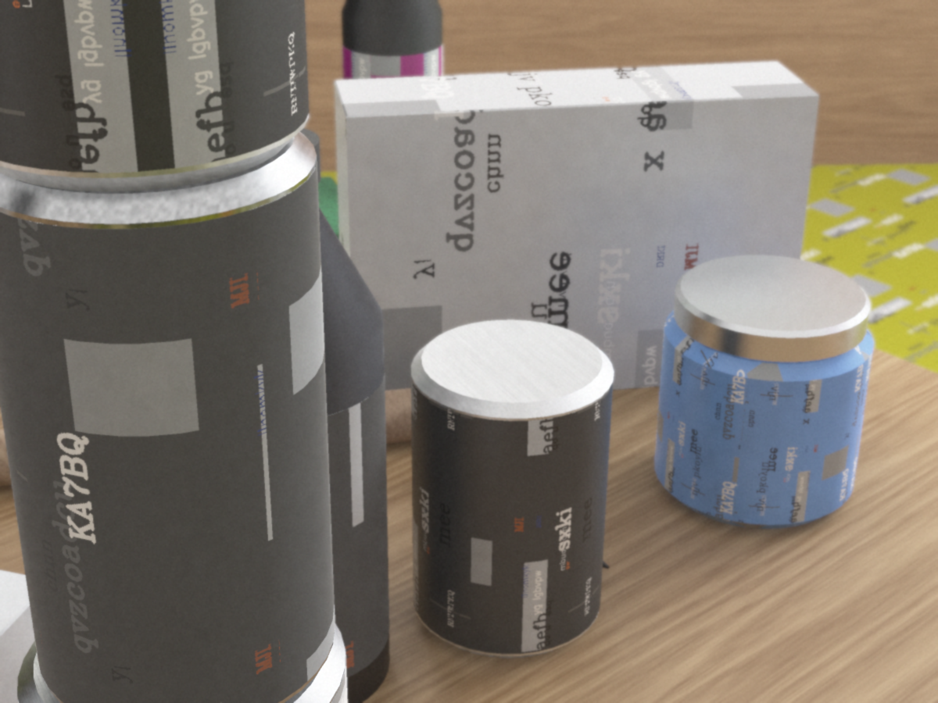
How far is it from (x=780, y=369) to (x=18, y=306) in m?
0.399

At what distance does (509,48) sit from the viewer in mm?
3575

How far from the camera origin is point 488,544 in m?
0.550

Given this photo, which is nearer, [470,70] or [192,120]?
[192,120]

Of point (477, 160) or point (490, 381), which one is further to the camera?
point (477, 160)

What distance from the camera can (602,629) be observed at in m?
0.594

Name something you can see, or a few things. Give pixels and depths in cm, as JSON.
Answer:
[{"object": "can", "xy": [509, 485], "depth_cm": 53.8}, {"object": "jar", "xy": [763, 390], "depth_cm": 62.1}]

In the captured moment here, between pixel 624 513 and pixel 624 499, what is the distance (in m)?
0.011

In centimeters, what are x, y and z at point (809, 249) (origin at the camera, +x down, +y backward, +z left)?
(-21.9, -328.0, -73.0)

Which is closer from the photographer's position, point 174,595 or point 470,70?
point 174,595

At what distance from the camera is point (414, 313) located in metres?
0.730

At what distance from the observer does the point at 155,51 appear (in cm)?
25.5

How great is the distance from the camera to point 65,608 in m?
0.309

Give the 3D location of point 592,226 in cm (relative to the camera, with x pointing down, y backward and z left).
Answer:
(-5.9, -72.5, -5.9)

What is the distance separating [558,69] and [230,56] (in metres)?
3.408

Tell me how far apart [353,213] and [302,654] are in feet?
1.301

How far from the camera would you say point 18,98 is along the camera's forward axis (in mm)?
259

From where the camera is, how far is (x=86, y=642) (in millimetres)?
310
